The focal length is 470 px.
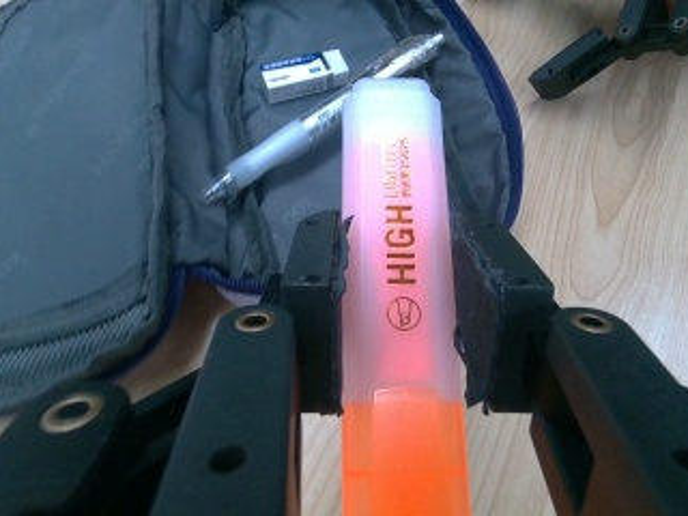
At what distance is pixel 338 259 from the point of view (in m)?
0.089

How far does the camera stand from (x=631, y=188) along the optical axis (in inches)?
9.00

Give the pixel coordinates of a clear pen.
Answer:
[327,119]

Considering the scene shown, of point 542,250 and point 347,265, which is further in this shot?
point 542,250

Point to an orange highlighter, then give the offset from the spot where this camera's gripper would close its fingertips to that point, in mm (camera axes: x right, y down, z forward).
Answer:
[392,280], offset (-6, 2, -22)

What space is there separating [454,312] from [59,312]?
0.464ft

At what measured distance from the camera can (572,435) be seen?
69 mm

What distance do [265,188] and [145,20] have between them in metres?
0.092

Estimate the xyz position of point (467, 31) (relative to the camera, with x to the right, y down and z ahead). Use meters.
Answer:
(0.062, -0.114, 0.230)

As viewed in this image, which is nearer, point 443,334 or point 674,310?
point 443,334

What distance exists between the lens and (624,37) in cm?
21.4

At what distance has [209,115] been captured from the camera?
22.6 cm

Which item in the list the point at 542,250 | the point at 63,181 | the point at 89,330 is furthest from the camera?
the point at 542,250

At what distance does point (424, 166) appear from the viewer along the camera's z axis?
9.9 cm

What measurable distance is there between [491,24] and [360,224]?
0.252m

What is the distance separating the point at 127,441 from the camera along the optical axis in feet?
0.200

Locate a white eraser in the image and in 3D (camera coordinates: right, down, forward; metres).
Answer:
[306,74], at (-0.018, -0.092, 0.233)

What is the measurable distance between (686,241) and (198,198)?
8.88 inches

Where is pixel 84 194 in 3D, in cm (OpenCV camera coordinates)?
(-9.9, -2.4, 18.3)

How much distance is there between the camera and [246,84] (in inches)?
9.58
